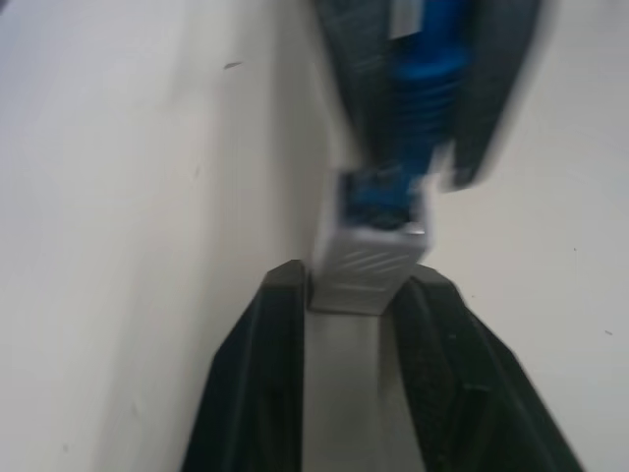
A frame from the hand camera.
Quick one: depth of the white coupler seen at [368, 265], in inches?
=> I'd estimate 3.0 inches.
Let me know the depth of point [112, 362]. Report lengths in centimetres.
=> It's roughly 9.8 centimetres from the lens.
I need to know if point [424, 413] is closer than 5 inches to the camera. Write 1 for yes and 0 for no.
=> 1
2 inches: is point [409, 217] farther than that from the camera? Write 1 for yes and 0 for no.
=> 1
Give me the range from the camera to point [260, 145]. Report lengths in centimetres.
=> Estimated at 12.7 centimetres.
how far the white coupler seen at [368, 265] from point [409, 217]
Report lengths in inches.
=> 0.5 inches
